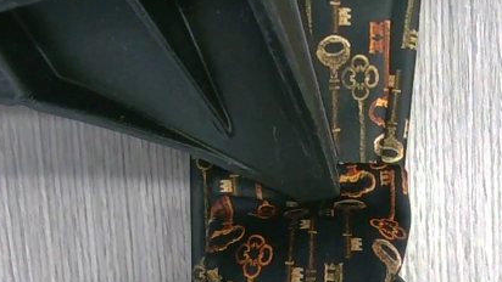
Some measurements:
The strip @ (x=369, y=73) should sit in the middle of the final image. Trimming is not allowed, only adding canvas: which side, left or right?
right
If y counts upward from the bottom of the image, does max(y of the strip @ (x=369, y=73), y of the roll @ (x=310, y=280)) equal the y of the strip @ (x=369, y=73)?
yes
